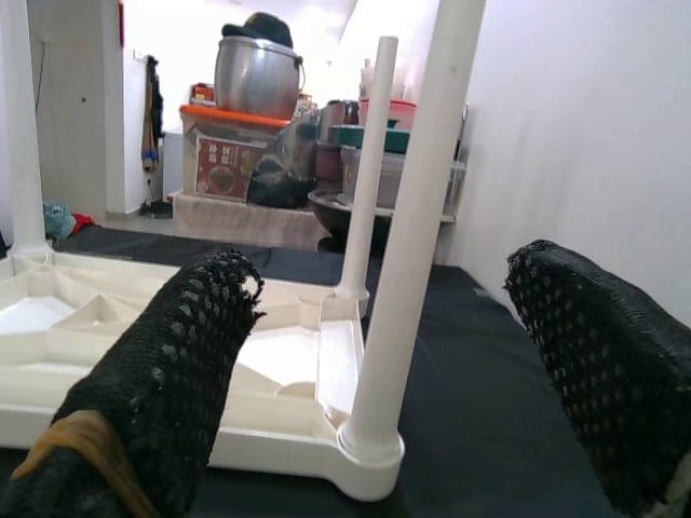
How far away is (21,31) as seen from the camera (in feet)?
1.740

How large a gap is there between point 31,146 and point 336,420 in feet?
1.777

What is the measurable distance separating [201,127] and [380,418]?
126.1 centimetres

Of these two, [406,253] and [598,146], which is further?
[598,146]

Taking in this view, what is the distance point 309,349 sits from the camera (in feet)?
1.718

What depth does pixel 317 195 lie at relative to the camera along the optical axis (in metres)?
1.235

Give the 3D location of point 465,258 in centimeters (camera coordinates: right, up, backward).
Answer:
(27.0, -0.9, -100.5)

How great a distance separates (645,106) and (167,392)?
679 millimetres

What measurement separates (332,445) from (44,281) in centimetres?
47.5

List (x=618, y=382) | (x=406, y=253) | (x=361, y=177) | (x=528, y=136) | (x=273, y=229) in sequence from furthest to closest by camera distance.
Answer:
(x=273, y=229) > (x=528, y=136) > (x=361, y=177) > (x=406, y=253) > (x=618, y=382)

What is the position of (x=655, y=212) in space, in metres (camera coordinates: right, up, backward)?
(0.368, 0.051, -0.525)

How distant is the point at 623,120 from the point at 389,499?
56.9 cm

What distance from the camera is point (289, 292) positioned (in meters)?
0.627

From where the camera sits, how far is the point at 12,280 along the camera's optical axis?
55.1 centimetres

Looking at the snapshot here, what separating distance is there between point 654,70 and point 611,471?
2.141 ft

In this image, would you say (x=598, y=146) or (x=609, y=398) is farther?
(x=598, y=146)

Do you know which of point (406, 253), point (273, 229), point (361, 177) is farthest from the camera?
point (273, 229)

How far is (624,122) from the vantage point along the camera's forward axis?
0.594m

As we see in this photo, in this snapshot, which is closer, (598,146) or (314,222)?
(598,146)

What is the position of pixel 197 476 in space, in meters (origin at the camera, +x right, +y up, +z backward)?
(-0.024, -0.036, -0.070)

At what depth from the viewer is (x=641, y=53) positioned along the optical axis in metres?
0.581

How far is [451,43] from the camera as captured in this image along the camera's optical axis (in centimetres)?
25.3

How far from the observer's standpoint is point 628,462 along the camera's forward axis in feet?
0.216
